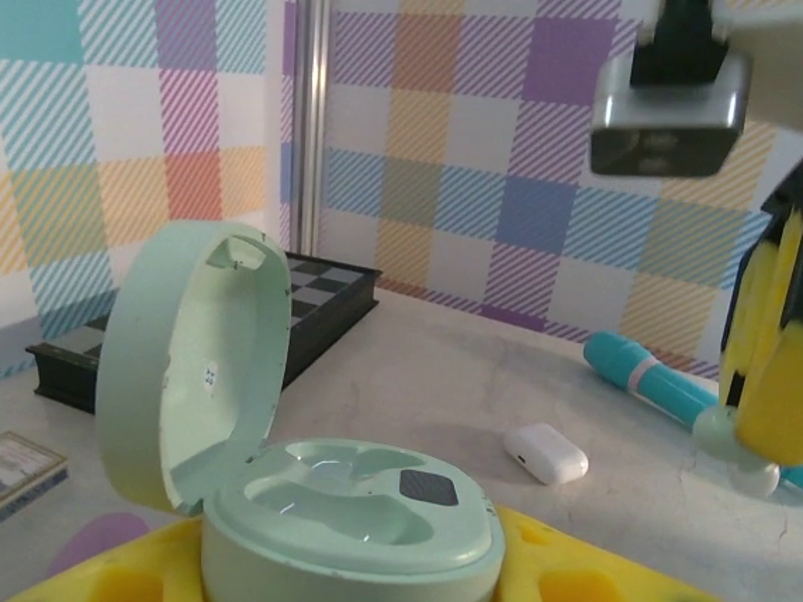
- Do you know how wide the small white case located at (544,452) is? Reply in plain English.
- Looks like 5.6 cm.
- At what distance from the camera does the small white case located at (544,452) appear? Reply in plain English.
- Maybe 40.3 cm.
- Which is further into the scene, the mint charging case located at (345,528) or the teal stick? Reply in plain English.
- The teal stick is the more distant one.
